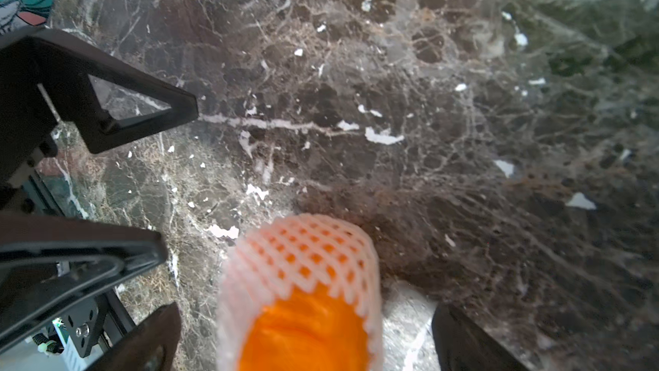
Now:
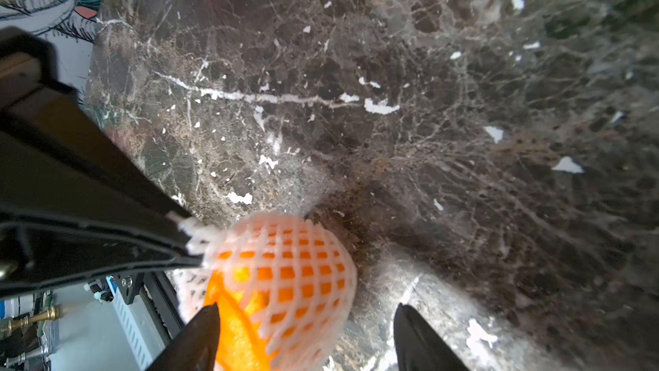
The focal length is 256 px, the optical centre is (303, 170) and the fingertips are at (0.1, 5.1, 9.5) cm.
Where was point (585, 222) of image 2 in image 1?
[602, 260]
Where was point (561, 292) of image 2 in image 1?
[583, 331]
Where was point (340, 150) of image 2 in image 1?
[340, 181]
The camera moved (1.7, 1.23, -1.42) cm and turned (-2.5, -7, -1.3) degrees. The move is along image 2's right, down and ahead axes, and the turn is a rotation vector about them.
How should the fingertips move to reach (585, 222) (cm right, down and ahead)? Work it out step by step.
Match in image 1: (602, 260)
Lens distortion: small
With the camera's turn undone = (602, 260) rotated by (2.5, 7, 1.3) degrees = (680, 270)
Shift in x = 680 − 585 = 95 px
Pixels from centre = 680 − 303 = 377 px
Depth = (focal length × move right − pixels from centre × move ahead) / shift = (256 × 1.7 − 377 × (-1.42)) / 95 = (435.2 − (-535.34)) / 95 = 970.54 / 95 = 10.2 cm
Right of the camera ≈ 11.3 cm
Down from the camera ≈ 1.9 cm
Offset = (right, down, depth) − fingertips = (11.3, 1.9, 10.2) − (0.1, 5.1, 9.5) = (11.2, -3.2, 0.7) cm
Would closing now pinch that exact spot? no
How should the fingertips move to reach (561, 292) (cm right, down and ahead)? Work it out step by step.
Match in image 1: (583, 331)
Lens distortion: small
With the camera's turn undone = (583, 331) rotated by (2.5, 7, 1.3) degrees = (648, 347)
Shift in x = 648 − 561 = 87 px
Pixels from centre = 648 − 303 = 345 px
Depth = (focal length × move right − pixels from centre × move ahead) / shift = (256 × 1.7 − 345 × (-1.42)) / 87 = (435.2 − (-489.9)) / 87 = 925.1 / 87 = 10.6 cm
Right of the camera ≈ 10.7 cm
Down from the camera ≈ 4.7 cm
Offset = (right, down, depth) − fingertips = (10.7, 4.7, 10.6) − (0.1, 5.1, 9.5) = (10.6, -0.4, 1.1) cm
Would closing now pinch that exact spot? no
